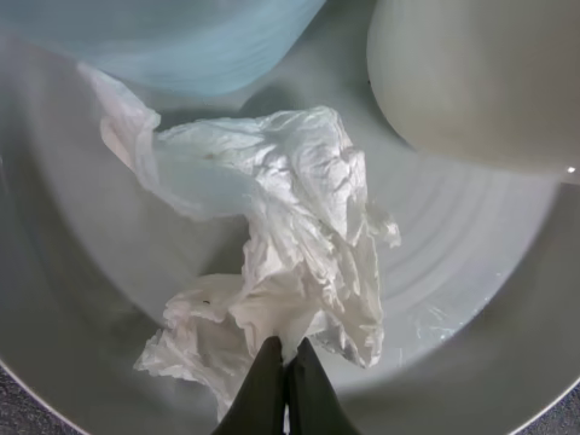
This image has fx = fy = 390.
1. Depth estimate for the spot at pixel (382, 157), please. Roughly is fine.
4 in
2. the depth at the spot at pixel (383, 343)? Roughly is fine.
5 in
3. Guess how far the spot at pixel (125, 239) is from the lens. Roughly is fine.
4 in
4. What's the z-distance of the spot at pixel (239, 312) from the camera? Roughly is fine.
4 in
